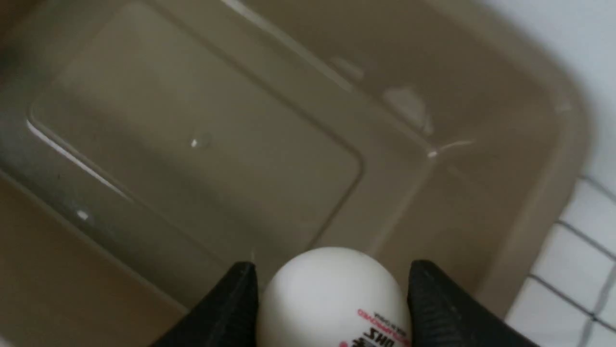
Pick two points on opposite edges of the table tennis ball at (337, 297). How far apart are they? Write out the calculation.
Physical size ≈ 3.6 cm
Endpoints: (262, 297), (404, 297)
Size in the image = 404 - 262 = 142 px
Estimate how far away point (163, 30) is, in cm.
26.6
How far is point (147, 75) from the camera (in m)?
0.260
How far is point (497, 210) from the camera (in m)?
0.189
